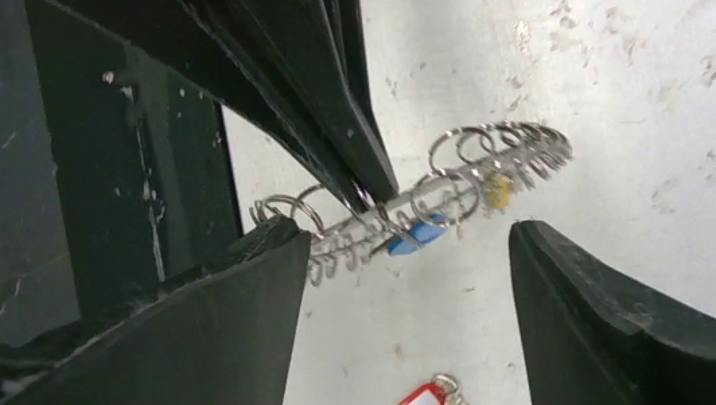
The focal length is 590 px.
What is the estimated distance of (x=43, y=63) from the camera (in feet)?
1.511

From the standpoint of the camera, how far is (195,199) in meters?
0.450

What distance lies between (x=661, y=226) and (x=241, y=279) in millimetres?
372

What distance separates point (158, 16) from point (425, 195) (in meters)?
0.103

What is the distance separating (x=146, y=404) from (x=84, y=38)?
45.0 cm

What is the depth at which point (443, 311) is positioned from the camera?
42.5 cm

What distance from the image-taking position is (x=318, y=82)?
144 millimetres

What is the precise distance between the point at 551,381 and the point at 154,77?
0.409 meters

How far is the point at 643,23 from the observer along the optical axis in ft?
1.258

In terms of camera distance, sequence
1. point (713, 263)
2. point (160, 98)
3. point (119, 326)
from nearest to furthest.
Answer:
1. point (119, 326)
2. point (713, 263)
3. point (160, 98)

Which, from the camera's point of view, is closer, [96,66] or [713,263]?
[713,263]

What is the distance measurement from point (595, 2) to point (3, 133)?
0.456 meters

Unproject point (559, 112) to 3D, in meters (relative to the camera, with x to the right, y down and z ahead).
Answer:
(0.143, -0.064, 0.399)

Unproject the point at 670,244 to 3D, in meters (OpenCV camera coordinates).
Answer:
(0.220, 0.030, 0.393)

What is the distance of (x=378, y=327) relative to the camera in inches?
17.11

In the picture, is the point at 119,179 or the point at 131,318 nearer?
the point at 131,318

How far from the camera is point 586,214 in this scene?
1.317 feet

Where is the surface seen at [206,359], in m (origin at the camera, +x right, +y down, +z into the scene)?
(-0.021, 0.022, 0.086)

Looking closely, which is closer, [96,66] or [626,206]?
[626,206]

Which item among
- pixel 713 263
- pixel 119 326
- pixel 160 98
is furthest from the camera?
pixel 160 98

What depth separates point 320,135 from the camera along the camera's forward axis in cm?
15.8

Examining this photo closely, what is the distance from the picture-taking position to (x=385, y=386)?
0.437 meters

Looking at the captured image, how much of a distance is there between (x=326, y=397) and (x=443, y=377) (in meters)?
0.088
